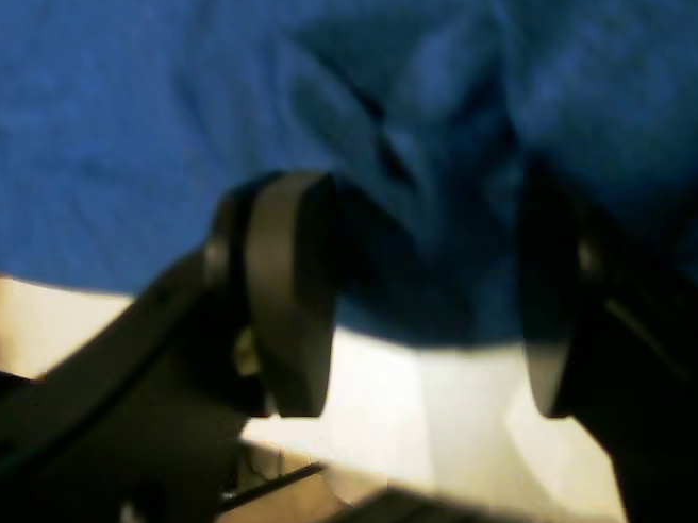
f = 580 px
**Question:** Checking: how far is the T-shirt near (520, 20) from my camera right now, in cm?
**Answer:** 13.2 cm

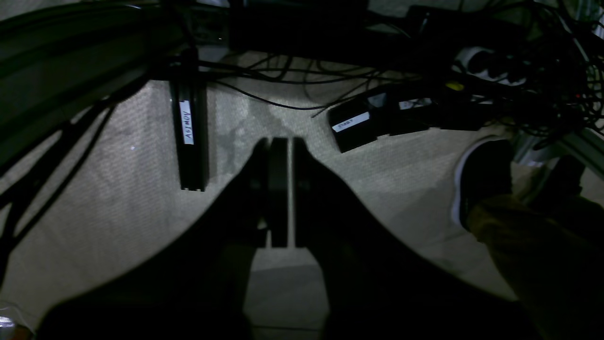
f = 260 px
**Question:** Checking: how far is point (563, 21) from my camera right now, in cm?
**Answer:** 40.3 cm

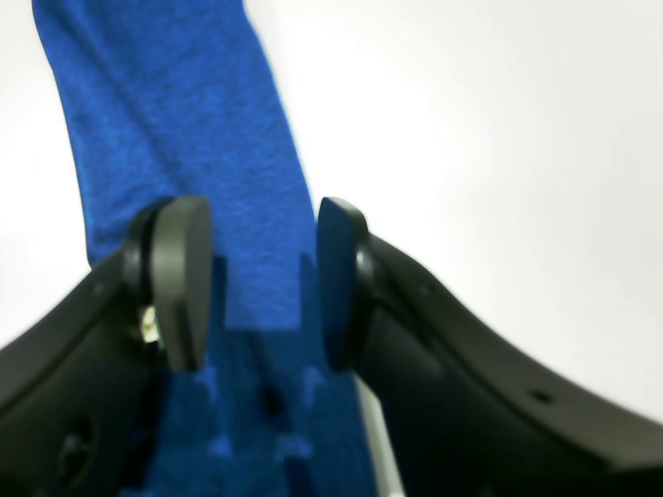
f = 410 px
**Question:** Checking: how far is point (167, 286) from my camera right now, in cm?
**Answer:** 8.3 cm

